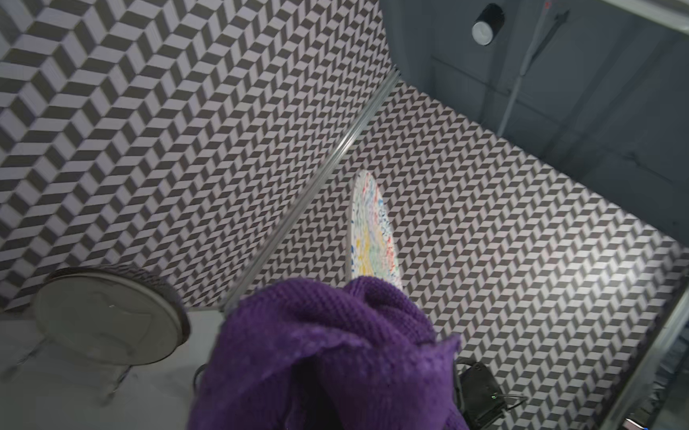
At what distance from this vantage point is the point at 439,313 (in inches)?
29.40

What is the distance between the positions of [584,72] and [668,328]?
140.8 centimetres

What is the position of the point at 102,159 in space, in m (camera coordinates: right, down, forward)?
(-0.388, -0.083, 0.463)

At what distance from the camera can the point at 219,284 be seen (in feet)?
2.747

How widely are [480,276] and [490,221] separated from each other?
0.513 ft

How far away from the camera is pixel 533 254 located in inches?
28.32

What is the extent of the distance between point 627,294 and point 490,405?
2.061 feet

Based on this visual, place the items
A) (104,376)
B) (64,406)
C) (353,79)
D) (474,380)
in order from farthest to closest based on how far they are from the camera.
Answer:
1. (353,79)
2. (104,376)
3. (64,406)
4. (474,380)

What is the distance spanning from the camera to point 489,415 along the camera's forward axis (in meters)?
0.348

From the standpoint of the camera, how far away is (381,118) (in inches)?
36.12

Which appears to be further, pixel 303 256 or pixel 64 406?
pixel 303 256

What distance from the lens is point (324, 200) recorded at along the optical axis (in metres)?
0.899

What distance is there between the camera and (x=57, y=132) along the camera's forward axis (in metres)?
0.407

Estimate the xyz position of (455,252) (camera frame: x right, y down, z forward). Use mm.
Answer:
(333, 105, 771)

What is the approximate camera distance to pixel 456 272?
75.8 centimetres

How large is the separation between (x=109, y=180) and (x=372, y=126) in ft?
2.295

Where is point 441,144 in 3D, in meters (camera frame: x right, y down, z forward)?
(0.319, -0.213, 0.851)

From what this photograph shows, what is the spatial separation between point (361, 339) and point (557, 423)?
2.938 feet

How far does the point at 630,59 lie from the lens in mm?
1231

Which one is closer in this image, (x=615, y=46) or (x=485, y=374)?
(x=485, y=374)

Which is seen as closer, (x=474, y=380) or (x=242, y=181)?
(x=474, y=380)

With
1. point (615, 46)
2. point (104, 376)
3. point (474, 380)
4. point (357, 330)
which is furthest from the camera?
point (615, 46)

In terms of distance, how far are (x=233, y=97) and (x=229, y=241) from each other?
1.239ft
